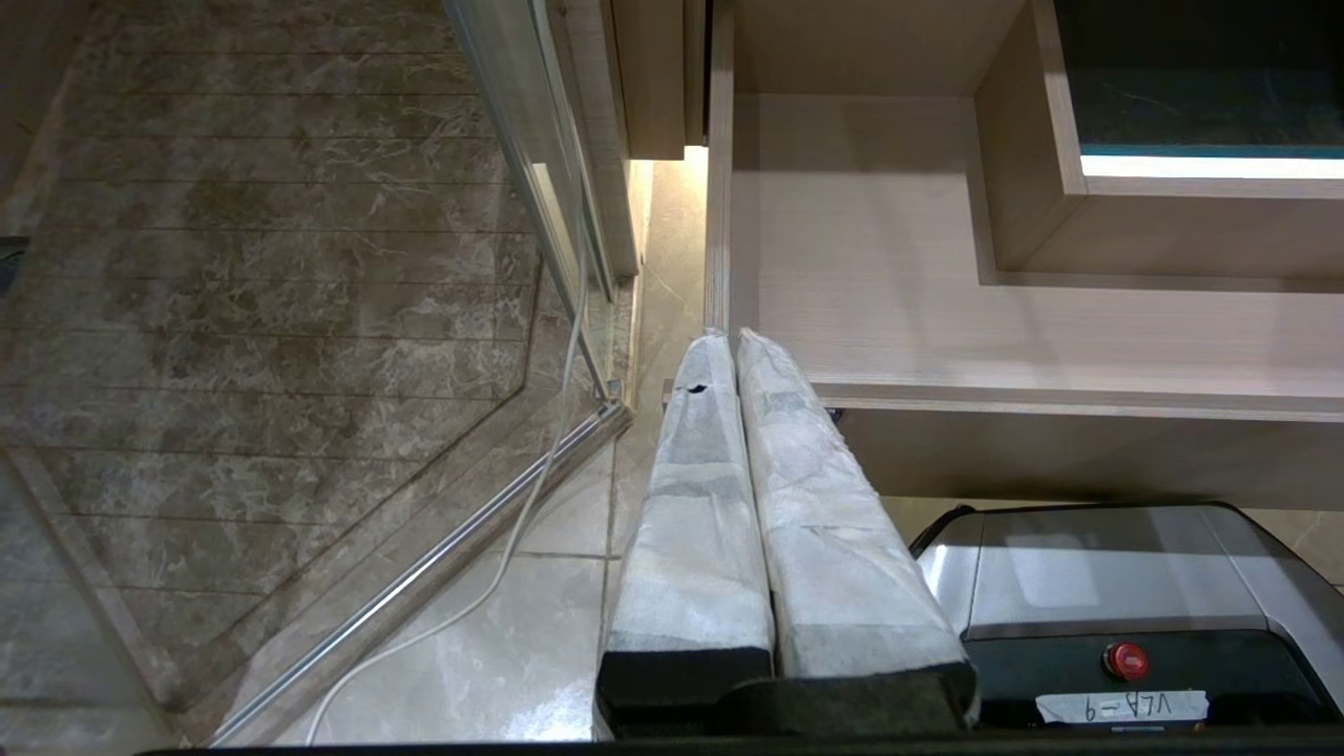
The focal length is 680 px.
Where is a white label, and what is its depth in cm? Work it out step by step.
Location: (1121, 708)
Opposite edges: (1039, 710), (1208, 704)
Span in the image = √((1208 - 1039)² + (710 - 704)²) = 169 px
True span ≈ 12.4 cm
Depth = focal length · true span / span in the image = 680 · 12.4 / 169 = 49.9 cm
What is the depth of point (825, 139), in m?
0.62
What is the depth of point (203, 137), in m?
0.92
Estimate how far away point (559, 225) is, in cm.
47.5
